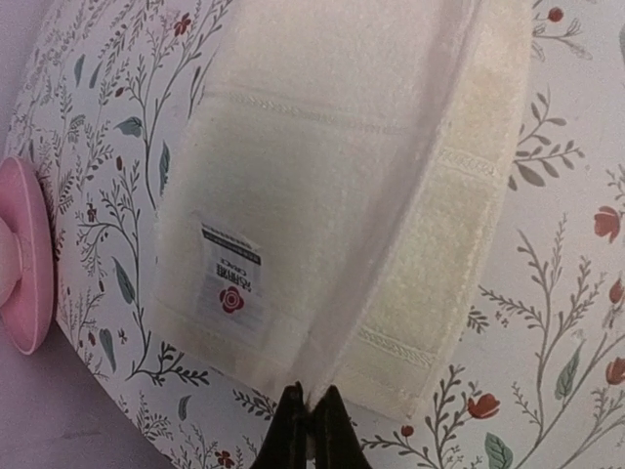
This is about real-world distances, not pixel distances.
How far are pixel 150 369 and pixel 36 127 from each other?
27.9 centimetres

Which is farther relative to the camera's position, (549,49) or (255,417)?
(255,417)

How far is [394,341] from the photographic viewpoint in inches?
4.53

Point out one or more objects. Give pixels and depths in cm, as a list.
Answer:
- towel (322, 195): 12.4 cm

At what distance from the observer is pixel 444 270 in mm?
108

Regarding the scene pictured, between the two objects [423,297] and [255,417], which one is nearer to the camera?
[423,297]

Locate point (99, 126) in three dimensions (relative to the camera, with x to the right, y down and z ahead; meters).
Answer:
(-0.148, -0.073, 0.195)

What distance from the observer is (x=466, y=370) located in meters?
0.107

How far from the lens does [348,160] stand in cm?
12.0

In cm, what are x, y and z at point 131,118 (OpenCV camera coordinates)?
(-11.0, -6.9, 17.8)

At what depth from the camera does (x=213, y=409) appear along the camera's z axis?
6.24 inches

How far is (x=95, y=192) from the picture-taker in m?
0.197

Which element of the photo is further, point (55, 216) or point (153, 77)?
point (55, 216)

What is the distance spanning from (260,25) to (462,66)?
91mm

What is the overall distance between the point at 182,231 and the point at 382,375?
0.113 m

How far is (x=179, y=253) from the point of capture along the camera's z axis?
0.159 m

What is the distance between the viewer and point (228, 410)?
0.506 feet
